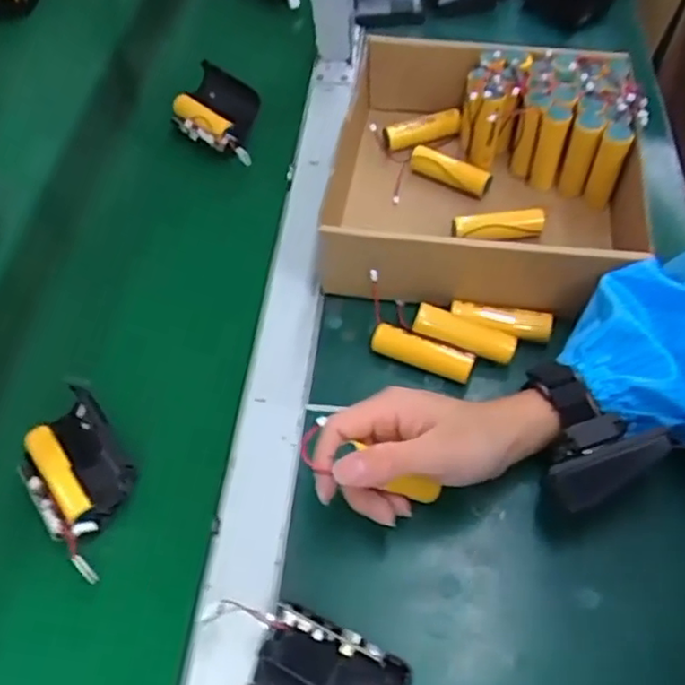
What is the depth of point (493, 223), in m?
0.526
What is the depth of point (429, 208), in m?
0.494
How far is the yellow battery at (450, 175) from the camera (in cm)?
57.2
